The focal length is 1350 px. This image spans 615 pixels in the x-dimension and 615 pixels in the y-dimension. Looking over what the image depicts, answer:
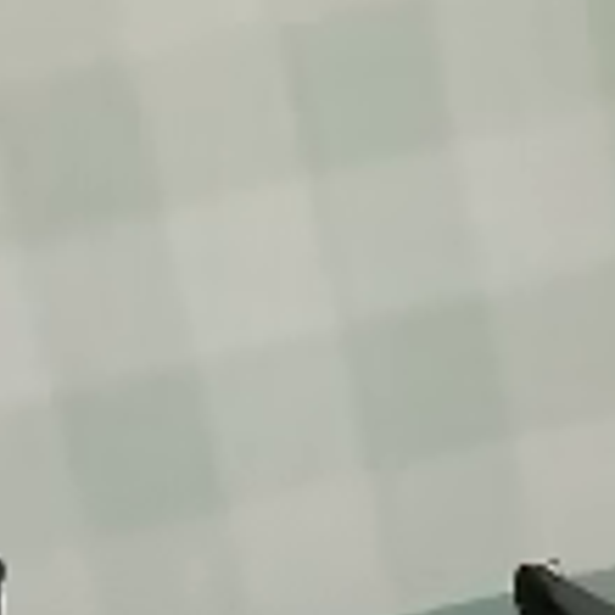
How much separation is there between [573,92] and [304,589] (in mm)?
149

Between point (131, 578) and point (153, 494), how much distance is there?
0.023m

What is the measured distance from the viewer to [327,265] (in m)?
0.356

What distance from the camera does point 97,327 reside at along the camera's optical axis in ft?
1.163

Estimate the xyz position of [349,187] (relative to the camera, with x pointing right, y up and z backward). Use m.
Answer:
(0.011, 0.031, -0.356)

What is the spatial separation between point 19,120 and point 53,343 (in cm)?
5.9

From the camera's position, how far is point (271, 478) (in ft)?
1.169

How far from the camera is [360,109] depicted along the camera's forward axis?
35.5 cm

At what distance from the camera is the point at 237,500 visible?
35.6 centimetres

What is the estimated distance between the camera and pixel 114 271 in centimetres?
35.4

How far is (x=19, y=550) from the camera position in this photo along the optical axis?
0.354 metres

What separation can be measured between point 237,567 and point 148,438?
42mm

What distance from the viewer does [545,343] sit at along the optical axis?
358 millimetres

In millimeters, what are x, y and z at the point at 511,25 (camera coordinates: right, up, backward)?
(53, 73, -356)

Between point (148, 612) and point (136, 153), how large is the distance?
4.80 inches

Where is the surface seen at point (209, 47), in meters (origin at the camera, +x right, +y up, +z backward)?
(-0.025, 0.067, -0.354)

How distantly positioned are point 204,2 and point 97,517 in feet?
0.452

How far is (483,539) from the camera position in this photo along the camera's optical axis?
14.09 inches
